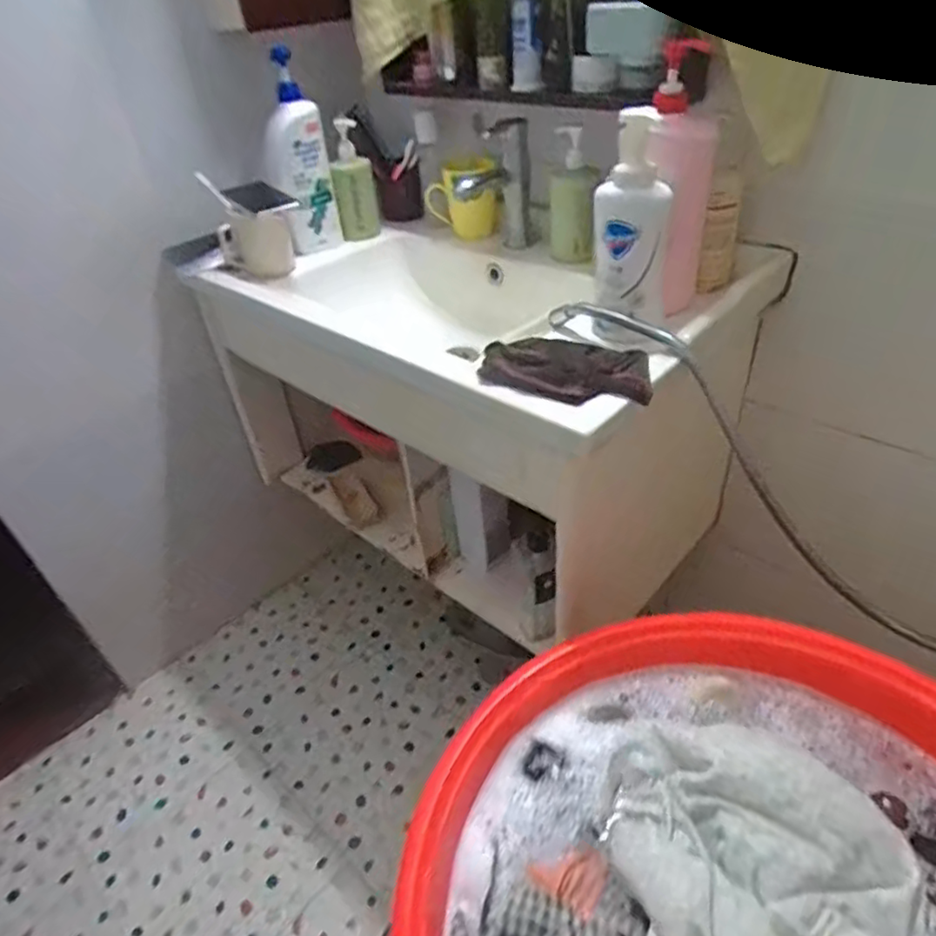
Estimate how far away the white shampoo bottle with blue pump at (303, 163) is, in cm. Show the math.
Edges: (275, 44), (314, 253)
Actual span ≈ 33.9 cm
Span in the image = sqrt((314 - 275)^2 + (253 - 44)^2) = 213 px
Focal length ≈ 630 px
Distance = focal length * actual span / span in the image = 630 * 33.9 / 213 = 100.3 cm
